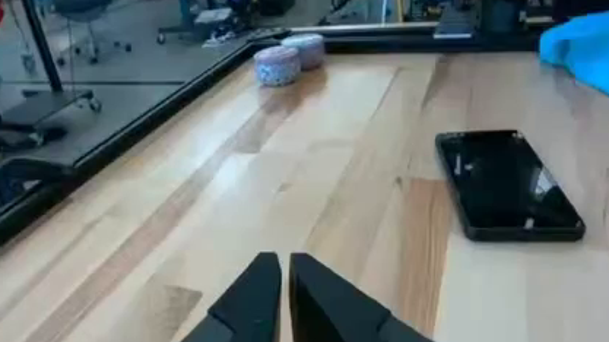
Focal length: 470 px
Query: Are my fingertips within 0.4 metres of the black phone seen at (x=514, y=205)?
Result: Yes
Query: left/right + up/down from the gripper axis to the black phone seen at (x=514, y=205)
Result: 0.185 metres right, then 0.070 metres down
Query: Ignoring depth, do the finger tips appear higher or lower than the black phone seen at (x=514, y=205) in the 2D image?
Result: Lower
